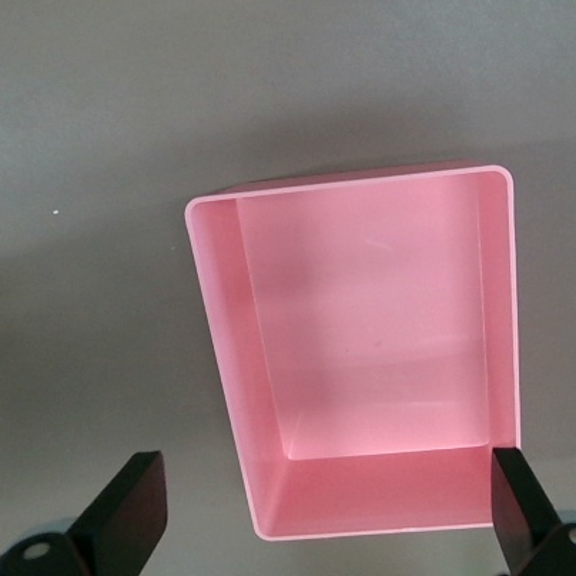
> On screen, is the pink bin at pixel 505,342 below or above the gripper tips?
above
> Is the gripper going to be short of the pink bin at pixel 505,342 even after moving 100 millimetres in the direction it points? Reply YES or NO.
YES
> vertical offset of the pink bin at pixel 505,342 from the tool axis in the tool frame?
down 47 millimetres
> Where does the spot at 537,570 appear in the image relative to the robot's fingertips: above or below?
below
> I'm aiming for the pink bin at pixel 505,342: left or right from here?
right
